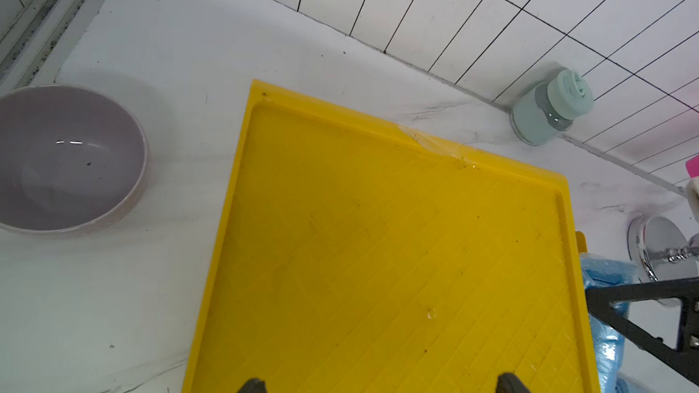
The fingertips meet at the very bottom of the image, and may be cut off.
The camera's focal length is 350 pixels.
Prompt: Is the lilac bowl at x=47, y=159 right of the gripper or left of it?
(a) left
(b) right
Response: (a) left

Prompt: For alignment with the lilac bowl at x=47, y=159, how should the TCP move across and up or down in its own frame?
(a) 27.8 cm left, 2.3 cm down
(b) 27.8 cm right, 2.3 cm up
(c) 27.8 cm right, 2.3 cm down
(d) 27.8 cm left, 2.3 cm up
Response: (a) 27.8 cm left, 2.3 cm down

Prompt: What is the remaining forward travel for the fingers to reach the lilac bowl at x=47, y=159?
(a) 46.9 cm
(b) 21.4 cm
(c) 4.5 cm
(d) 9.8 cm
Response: (b) 21.4 cm

